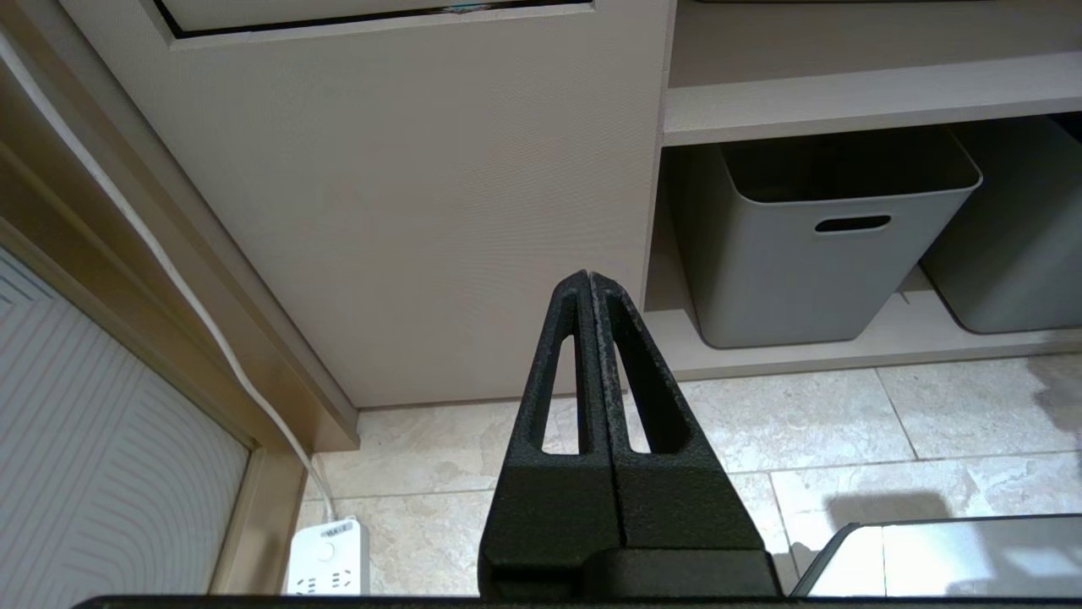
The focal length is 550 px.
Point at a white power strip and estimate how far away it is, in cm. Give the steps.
Location: (328, 548)
Edge pixels: (290, 556), (368, 556)
Span in pixels = 368 - 290 = 78 px
True span ~ 9.8 cm
Distance from the camera = focal length * true span / span in pixels = 550 * 9.8 / 78 = 69.1 cm
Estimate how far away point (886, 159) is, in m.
0.726
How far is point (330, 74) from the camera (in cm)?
40.7
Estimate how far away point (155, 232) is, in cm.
45.9
